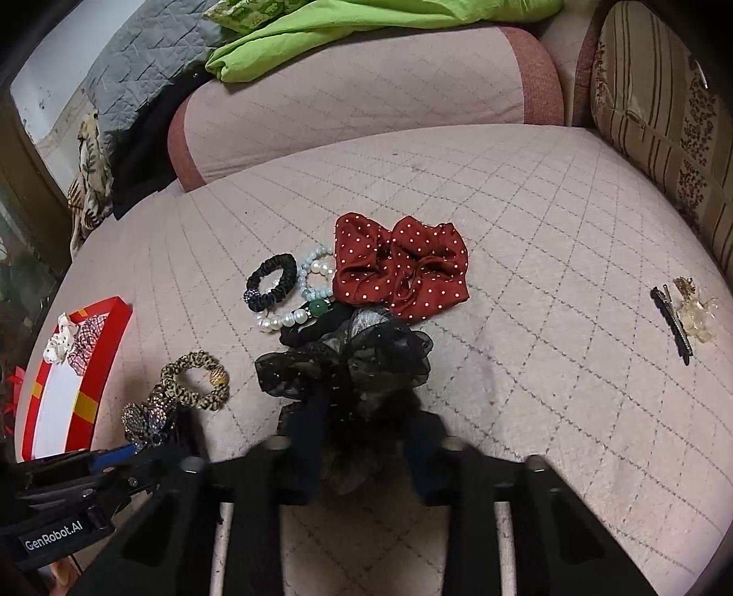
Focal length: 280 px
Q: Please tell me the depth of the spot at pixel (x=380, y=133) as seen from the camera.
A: It's about 39.4 cm away.
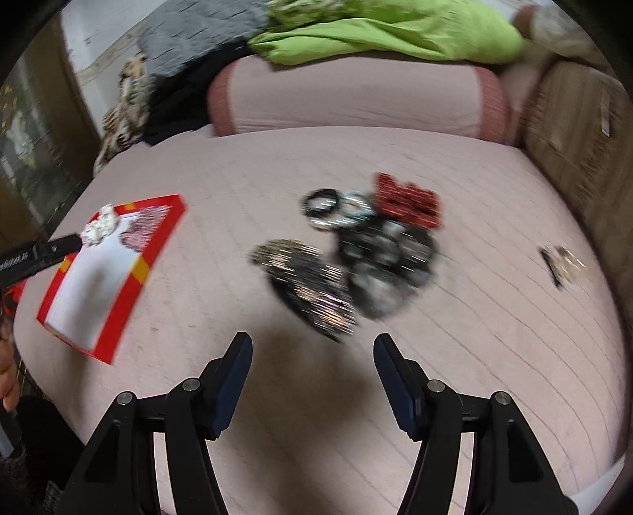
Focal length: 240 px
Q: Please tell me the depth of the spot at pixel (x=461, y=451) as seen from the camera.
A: It's about 12.4 cm away.
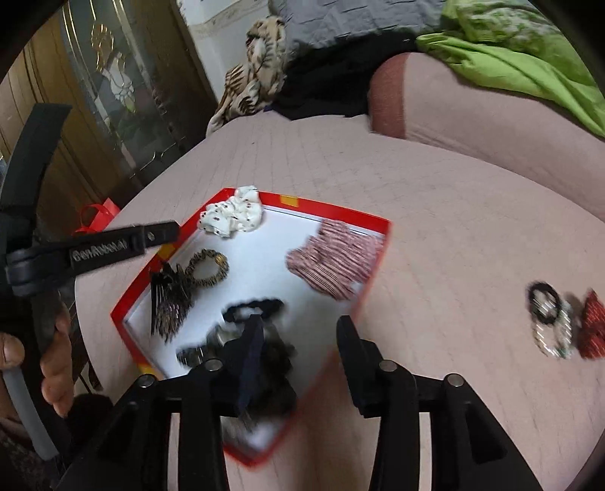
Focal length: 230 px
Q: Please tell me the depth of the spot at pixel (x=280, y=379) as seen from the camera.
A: It's about 14.6 cm away.
